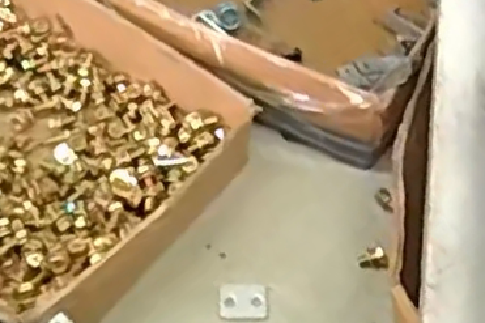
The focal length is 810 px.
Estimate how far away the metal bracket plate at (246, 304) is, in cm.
36.8
